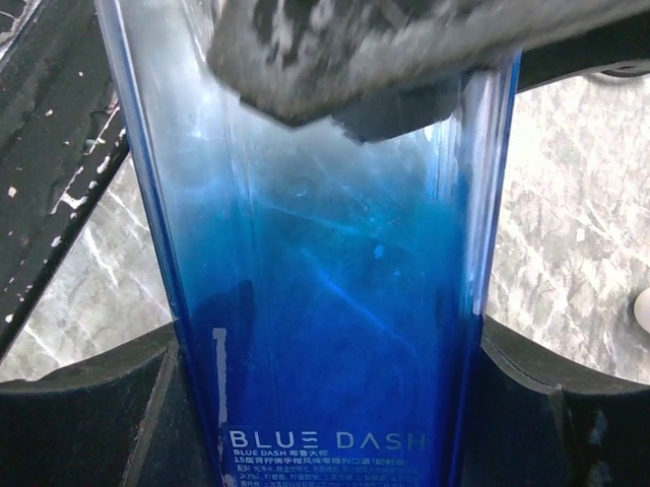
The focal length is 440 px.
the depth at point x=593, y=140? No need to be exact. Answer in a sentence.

I'd estimate 0.27 meters.

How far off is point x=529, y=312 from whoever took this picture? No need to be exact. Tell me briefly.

About 0.26 meters.

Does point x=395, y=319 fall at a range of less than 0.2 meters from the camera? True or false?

True

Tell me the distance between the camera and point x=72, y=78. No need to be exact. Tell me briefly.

0.22 meters.

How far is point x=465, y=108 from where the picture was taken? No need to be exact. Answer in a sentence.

Its depth is about 0.06 meters.

